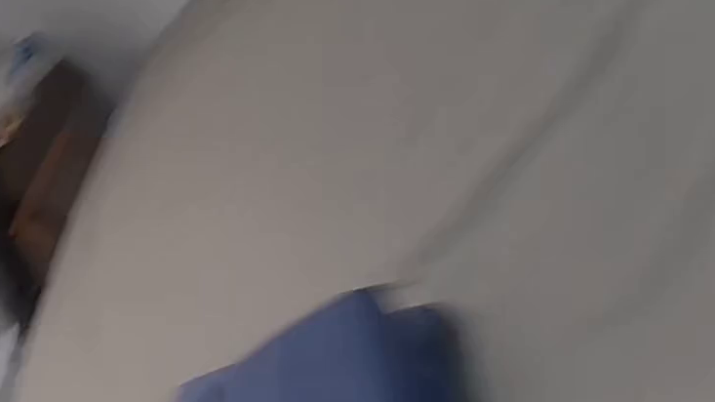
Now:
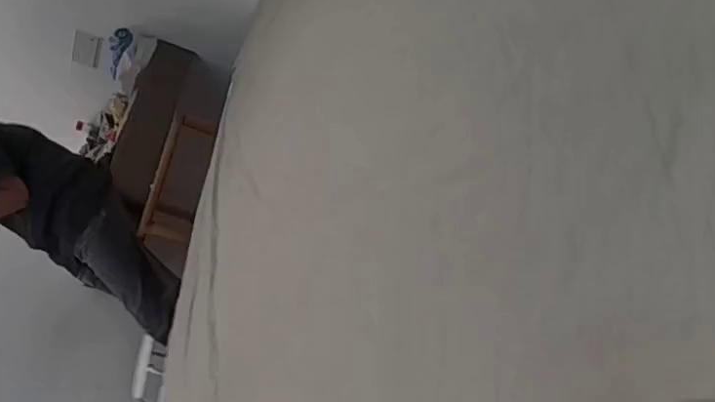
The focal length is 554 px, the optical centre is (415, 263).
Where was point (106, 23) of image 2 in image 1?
[17, 30]
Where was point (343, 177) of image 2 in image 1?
[204, 174]
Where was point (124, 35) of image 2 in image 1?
[29, 45]
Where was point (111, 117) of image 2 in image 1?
[8, 116]
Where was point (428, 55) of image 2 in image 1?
[282, 89]
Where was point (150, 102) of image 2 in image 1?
[44, 112]
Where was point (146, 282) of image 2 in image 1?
[17, 276]
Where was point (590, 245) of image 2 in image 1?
[349, 196]
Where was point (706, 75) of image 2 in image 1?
[431, 99]
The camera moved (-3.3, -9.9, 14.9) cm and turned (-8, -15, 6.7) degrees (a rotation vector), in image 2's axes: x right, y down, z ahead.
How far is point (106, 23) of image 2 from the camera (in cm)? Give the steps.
Match in image 1: (17, 30)
Lens distortion: too large to triangulate
Depth ~ 154.3 cm
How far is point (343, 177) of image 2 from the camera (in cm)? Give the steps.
Match in image 1: (204, 174)
Lens distortion: too large to triangulate
Depth ~ 52.4 cm
